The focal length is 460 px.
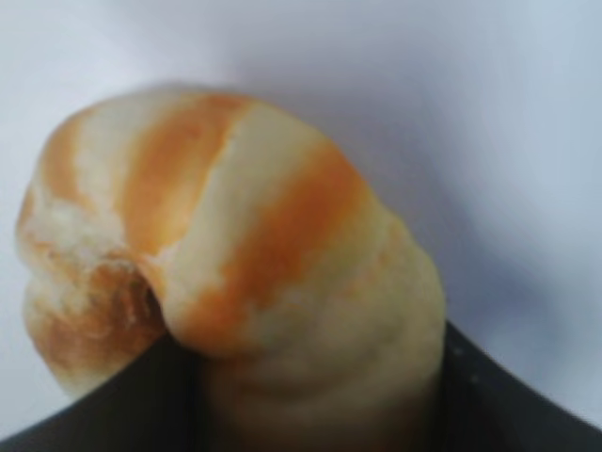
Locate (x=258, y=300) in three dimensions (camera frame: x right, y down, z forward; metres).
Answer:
(-0.007, 0.015, 0.078)

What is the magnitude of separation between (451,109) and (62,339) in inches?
3.71

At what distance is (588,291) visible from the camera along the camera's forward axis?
0.12 metres

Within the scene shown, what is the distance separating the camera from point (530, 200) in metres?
0.11

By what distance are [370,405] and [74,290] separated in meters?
0.06

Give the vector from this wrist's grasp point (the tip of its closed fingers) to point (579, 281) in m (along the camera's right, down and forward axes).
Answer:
(0.070, -0.013, 0.001)

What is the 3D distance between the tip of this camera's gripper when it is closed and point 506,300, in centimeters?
5.2

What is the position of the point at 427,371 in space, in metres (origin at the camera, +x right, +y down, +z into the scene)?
(0.024, 0.031, 0.089)

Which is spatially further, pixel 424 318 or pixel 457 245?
pixel 457 245

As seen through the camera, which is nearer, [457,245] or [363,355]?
[363,355]

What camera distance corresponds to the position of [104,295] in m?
0.09

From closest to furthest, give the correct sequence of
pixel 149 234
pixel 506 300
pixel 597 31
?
1. pixel 149 234
2. pixel 597 31
3. pixel 506 300

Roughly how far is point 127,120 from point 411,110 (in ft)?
0.20

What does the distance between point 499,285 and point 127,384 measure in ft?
0.30

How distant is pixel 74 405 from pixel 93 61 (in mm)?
64

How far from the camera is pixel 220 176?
0.256 ft

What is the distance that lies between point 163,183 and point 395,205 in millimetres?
57

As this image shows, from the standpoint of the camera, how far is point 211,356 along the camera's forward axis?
84 mm

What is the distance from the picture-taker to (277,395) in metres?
0.08

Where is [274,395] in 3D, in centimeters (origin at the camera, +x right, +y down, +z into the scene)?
(-0.5, 3.3, 8.2)

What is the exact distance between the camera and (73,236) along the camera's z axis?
82 mm

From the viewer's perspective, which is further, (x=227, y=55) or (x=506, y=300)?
(x=506, y=300)

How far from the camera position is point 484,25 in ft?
0.32

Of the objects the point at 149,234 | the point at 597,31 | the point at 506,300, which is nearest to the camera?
the point at 149,234

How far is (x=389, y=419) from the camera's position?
8.4 cm

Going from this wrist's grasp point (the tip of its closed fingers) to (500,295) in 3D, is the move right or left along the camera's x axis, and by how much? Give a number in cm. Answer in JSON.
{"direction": "right", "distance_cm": 5.0}
